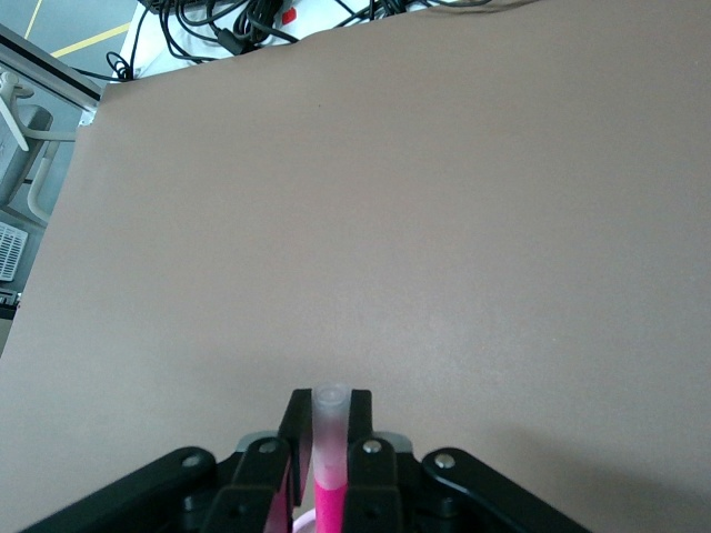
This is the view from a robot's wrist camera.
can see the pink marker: yes
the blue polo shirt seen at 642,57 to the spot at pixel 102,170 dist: no blue polo shirt visible
